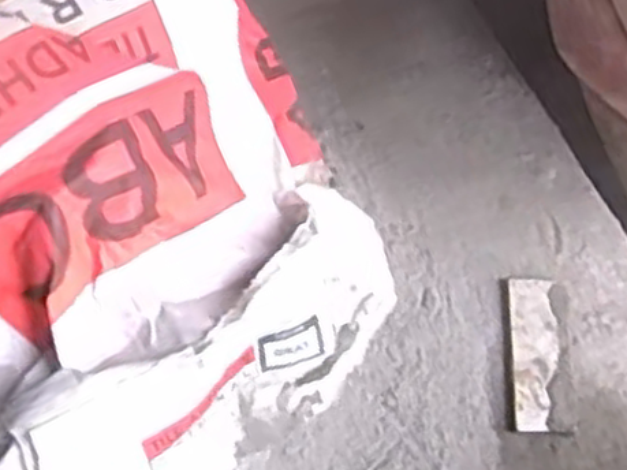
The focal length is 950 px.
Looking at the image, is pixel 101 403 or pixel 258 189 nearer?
pixel 101 403

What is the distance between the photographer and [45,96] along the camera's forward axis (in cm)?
45.0

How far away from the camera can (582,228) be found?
67.6 cm

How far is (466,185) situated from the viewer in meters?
0.679

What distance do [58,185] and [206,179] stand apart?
103 millimetres

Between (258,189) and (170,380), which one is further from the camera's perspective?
(258,189)

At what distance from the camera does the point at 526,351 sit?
63.5cm

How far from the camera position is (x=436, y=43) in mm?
710

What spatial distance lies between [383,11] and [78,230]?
1.164ft

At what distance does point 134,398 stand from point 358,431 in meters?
0.192

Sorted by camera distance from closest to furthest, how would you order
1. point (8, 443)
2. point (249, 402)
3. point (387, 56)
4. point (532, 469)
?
point (8, 443) → point (249, 402) → point (532, 469) → point (387, 56)

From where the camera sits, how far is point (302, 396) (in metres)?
0.539

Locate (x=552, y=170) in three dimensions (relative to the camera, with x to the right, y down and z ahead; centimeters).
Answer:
(17.1, -4.7, 68.8)

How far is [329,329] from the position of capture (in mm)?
516

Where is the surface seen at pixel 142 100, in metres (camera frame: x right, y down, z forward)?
(-0.087, -0.069, 0.484)

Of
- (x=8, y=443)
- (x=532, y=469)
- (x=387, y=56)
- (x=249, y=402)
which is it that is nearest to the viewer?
(x=8, y=443)

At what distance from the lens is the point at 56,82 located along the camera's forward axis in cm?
45.6

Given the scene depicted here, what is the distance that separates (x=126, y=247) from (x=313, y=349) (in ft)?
0.380

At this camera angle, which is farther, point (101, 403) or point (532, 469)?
point (532, 469)

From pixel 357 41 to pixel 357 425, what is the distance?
0.944ft

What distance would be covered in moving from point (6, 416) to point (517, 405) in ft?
1.096

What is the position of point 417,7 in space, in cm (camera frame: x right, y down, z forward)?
(7.8, -17.2, 71.9)

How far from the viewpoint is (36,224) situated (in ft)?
1.438
